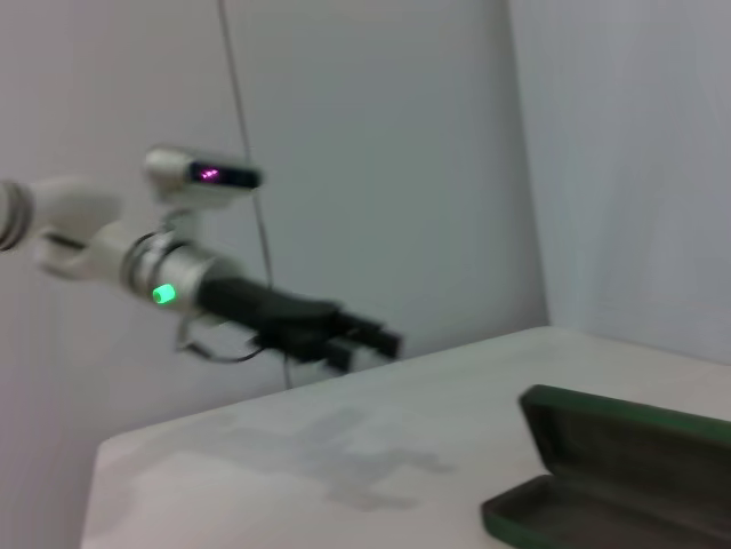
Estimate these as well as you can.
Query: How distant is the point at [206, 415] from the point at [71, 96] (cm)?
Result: 37.9 centimeters
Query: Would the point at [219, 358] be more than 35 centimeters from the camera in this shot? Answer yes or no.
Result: Yes
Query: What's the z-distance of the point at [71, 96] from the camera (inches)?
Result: 29.5 inches
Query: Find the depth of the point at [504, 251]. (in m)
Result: 0.955 meters
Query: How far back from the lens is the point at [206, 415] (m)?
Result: 0.797 meters
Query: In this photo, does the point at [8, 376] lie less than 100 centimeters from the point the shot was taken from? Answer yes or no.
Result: Yes
